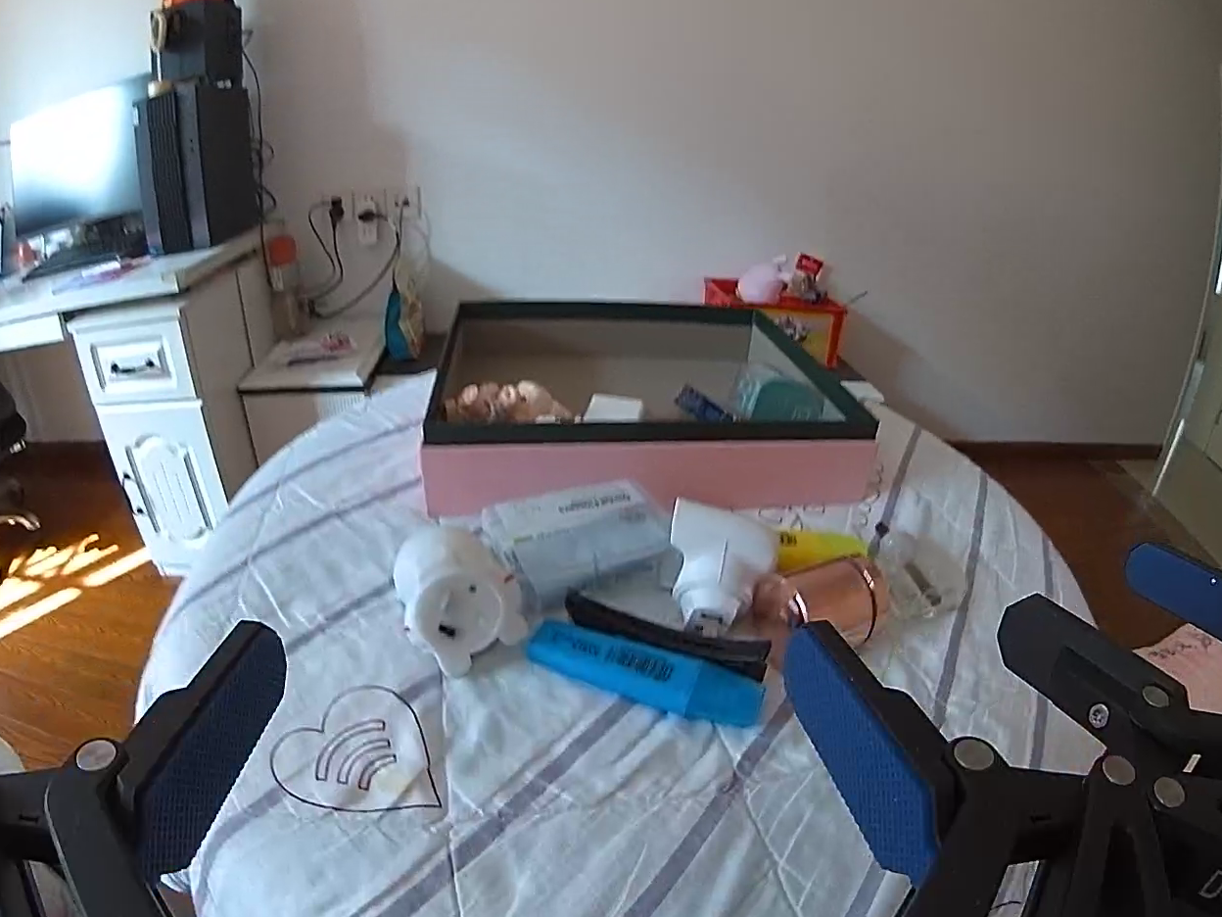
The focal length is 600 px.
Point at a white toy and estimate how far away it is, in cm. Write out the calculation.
Position in the image: (458, 596)
Edges: (412, 634), (497, 561)
Size in pixels = √((497 - 412)² + (634 - 561)²) = 112 px
Real size ≈ 4.6 cm
Depth = focal length · real size / size in pixels = 600 · 4.6 / 112 = 24.6 cm
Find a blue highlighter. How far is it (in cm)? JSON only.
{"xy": [666, 680], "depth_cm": 22.3}
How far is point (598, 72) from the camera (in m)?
1.22
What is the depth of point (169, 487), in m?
1.13
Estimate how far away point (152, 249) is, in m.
1.07
